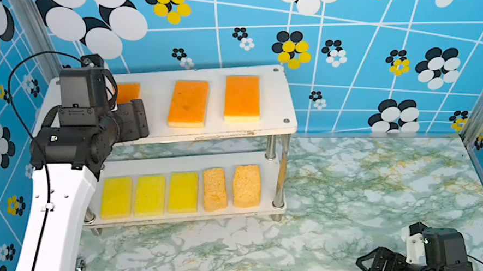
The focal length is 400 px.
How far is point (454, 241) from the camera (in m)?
0.67
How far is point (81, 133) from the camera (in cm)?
51.1
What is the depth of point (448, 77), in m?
1.11
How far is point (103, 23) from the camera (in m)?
0.99
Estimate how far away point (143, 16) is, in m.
0.98
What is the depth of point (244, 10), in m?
0.97
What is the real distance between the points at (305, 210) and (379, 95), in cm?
41.0
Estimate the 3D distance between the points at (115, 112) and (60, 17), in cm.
46.7
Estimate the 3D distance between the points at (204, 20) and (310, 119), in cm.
43.7
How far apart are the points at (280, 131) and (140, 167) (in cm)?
46.1
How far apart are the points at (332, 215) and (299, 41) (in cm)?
46.0
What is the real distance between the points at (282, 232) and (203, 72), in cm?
44.0
